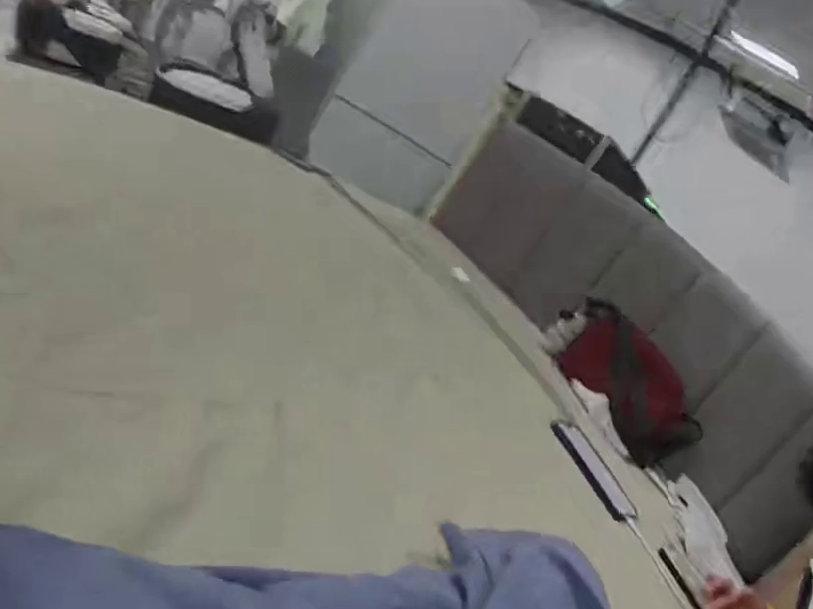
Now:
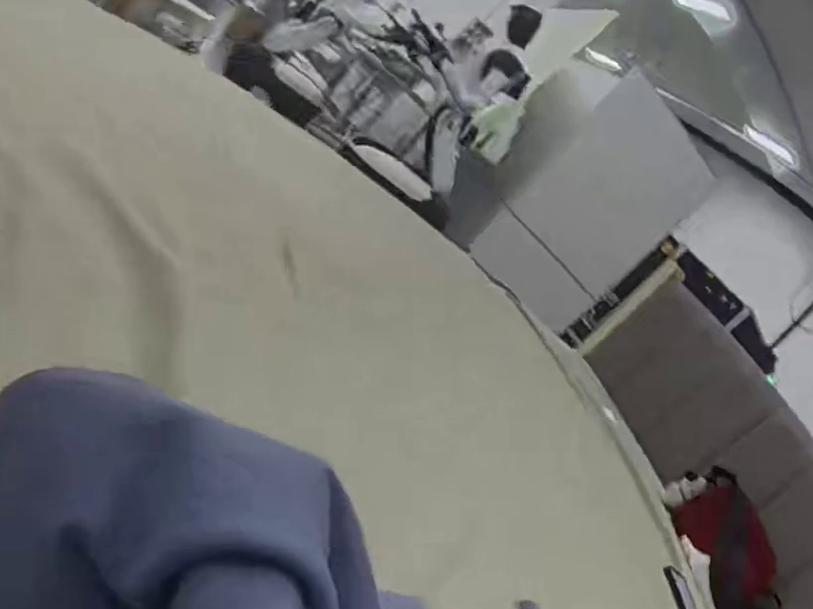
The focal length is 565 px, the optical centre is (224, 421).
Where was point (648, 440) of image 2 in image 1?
[515, 288]
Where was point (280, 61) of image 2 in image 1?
[71, 10]
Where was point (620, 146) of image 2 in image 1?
[435, 8]
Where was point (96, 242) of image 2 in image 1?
out of view
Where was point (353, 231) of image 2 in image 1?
[111, 164]
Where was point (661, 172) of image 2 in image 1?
[483, 24]
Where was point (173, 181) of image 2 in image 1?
out of view
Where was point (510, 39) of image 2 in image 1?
out of view
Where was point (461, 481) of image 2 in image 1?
[243, 412]
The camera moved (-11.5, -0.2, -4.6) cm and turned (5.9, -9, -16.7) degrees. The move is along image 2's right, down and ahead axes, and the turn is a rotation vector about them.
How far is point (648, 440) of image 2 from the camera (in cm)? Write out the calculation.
Match in image 1: (515, 288)
Lens distortion: too large to triangulate
Depth ≈ 105.1 cm
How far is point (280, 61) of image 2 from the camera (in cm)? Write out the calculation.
Match in image 1: (71, 10)
Lens distortion: too large to triangulate
Depth ≈ 309.5 cm
